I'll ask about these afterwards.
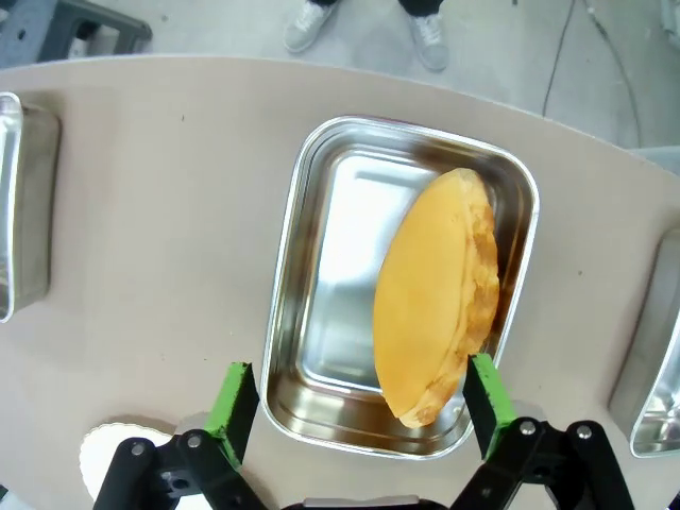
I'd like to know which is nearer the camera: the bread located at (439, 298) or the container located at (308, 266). the bread
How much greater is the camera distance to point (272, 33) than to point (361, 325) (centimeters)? 76.3 centimeters
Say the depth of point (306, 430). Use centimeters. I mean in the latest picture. 21.6 centimeters
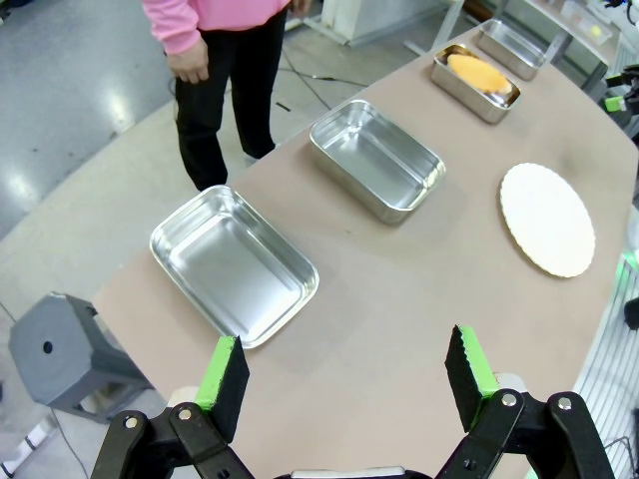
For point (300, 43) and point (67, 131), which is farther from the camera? point (300, 43)
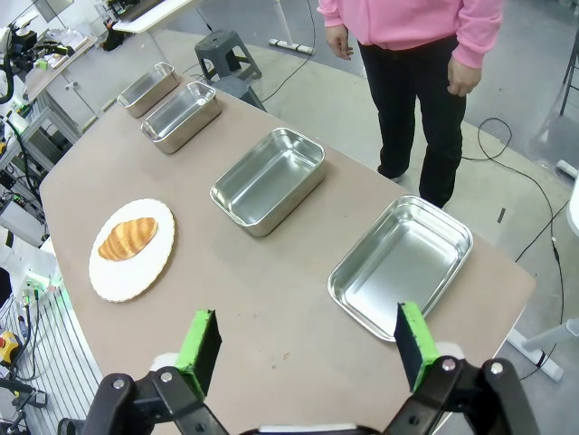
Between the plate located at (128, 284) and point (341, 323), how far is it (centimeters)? 38.9 centimeters
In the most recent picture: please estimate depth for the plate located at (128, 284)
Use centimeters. 54.7 centimeters
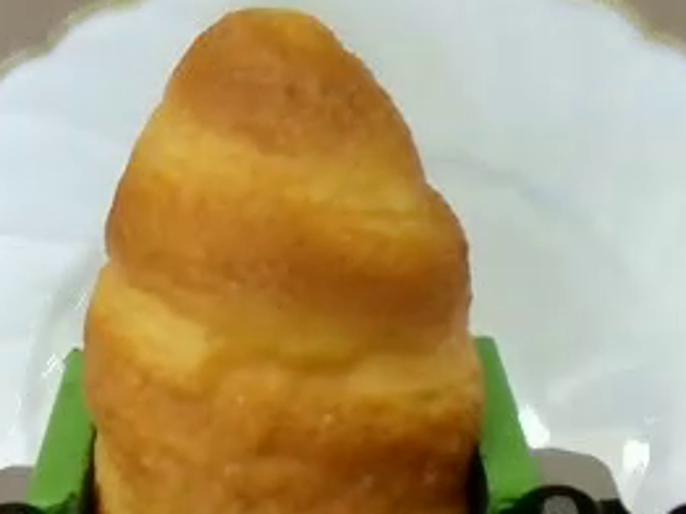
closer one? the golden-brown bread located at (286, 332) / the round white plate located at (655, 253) the golden-brown bread
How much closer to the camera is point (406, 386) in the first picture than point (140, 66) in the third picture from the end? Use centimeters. 159.9 centimeters
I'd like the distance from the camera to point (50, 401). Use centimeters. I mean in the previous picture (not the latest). 63.7 centimeters
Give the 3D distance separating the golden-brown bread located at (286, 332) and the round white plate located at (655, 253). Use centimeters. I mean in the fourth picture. 10.3 centimeters
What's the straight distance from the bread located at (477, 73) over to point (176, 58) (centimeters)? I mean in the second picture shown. 62.4 centimeters
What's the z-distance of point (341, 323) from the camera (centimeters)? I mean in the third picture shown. 43.3 centimeters
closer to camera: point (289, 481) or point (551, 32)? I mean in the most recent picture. point (289, 481)
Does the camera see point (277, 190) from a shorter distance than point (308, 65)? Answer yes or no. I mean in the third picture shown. yes
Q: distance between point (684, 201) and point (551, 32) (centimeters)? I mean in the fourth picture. 4.4 centimeters
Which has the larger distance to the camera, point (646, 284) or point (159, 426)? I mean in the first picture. point (159, 426)
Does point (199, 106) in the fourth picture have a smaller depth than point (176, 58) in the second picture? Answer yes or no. yes
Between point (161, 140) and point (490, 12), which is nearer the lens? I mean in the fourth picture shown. point (161, 140)
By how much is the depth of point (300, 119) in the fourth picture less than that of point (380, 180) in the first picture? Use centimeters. 12.8 centimeters
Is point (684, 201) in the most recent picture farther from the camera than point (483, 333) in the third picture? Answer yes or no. no
